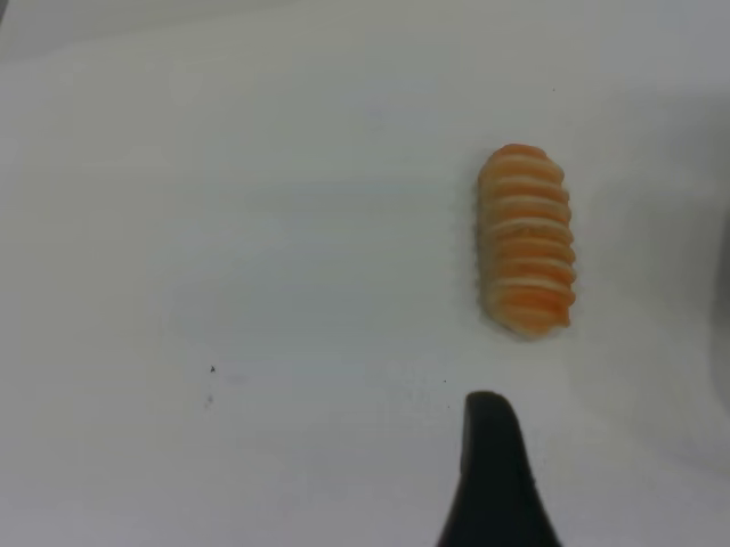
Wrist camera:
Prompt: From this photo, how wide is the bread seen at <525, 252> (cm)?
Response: 6.5cm

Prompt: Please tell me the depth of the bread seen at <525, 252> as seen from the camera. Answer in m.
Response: 0.466m

